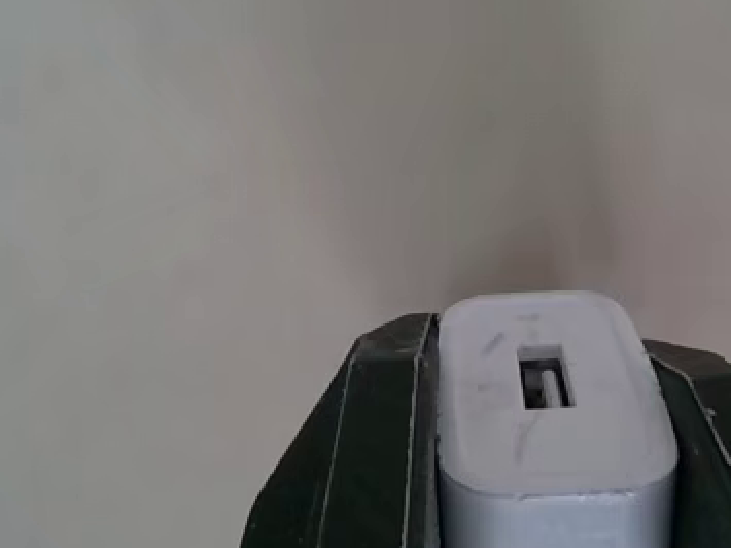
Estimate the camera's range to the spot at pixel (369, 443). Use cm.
6.9
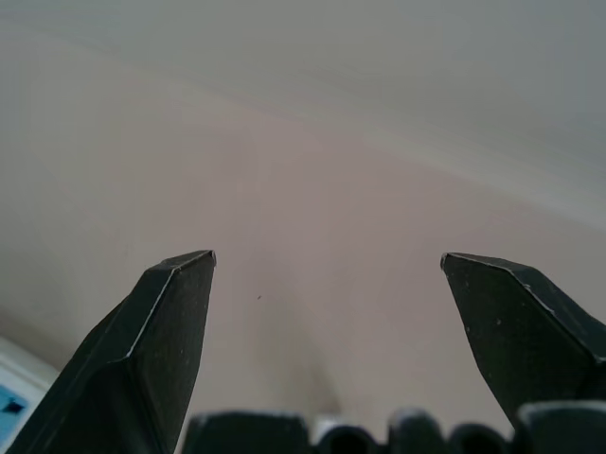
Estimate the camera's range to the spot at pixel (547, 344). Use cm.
6.4
